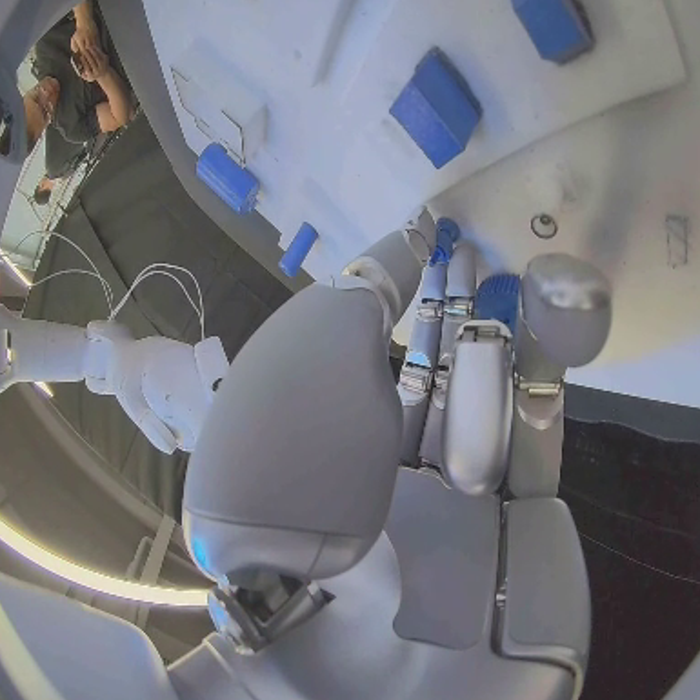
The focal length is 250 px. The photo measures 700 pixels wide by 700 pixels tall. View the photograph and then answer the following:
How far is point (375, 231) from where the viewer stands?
15.2 cm

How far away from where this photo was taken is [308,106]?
9.9cm

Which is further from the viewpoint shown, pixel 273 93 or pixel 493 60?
pixel 273 93

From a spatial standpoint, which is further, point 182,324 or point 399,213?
point 182,324

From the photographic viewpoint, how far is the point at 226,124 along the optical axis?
0.394 feet

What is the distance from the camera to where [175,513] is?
1.030 m

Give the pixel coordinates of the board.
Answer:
[620,157]

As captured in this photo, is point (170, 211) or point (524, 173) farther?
point (170, 211)

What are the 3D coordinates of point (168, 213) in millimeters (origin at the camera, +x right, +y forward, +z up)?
(-917, 972, 515)

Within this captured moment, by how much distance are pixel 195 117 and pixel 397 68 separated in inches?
6.70

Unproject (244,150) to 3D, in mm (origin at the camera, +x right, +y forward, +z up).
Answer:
(-74, 137, 106)

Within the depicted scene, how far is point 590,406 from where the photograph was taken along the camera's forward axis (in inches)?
6.03

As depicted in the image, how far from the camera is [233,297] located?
110.6cm

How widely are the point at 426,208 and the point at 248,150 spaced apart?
0.416ft

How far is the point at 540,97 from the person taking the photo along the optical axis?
0.125 feet

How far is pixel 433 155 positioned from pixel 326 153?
0.084 metres

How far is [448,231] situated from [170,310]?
1315 mm

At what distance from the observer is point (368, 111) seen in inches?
3.21
